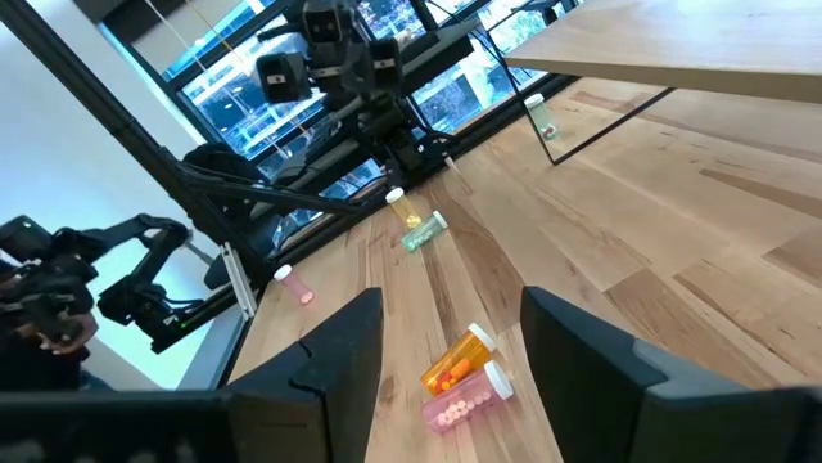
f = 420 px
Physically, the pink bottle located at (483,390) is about seven centimetres in length.
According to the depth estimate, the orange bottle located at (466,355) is thirty-three centimetres from the camera.
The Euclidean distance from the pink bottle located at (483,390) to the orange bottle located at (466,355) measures three centimetres.
